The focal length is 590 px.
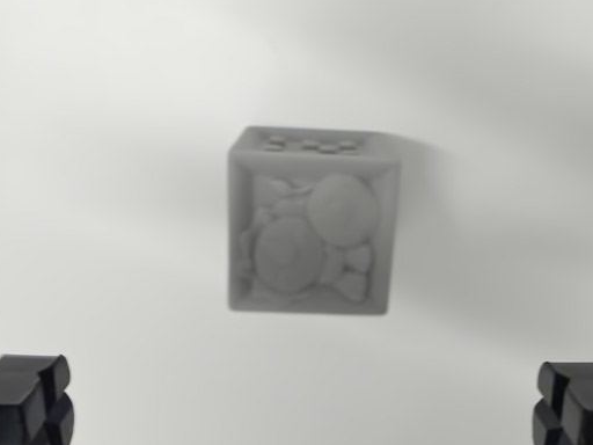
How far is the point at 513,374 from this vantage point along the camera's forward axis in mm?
255

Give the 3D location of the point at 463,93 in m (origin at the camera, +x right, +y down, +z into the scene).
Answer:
(0.064, -0.049, 0.222)

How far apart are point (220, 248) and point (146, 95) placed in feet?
0.220

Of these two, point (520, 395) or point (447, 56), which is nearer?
point (447, 56)

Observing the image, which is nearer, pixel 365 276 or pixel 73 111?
pixel 365 276

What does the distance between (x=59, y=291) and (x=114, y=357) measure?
0.122 ft

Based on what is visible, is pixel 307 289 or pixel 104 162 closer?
pixel 307 289

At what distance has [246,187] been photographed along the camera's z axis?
0.608ft

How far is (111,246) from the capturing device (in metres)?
0.247

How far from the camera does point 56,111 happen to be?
23.2 cm

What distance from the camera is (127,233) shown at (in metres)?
0.245

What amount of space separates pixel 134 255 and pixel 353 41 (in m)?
0.124

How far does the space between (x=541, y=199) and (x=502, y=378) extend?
0.081 m

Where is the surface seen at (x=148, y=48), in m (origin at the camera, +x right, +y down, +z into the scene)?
(-0.055, -0.066, 0.223)

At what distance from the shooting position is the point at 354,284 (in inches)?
7.62

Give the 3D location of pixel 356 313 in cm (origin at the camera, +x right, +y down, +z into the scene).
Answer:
(2.0, 3.1, 19.6)

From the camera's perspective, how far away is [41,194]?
24.2 centimetres

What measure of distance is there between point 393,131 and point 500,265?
72mm

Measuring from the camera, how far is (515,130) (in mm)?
225

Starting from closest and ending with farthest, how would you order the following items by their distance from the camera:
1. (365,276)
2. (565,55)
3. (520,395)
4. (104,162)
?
(365,276) < (565,55) < (104,162) < (520,395)

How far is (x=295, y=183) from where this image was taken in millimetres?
186

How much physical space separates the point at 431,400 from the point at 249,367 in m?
0.082

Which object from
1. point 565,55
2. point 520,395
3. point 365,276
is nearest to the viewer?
point 365,276
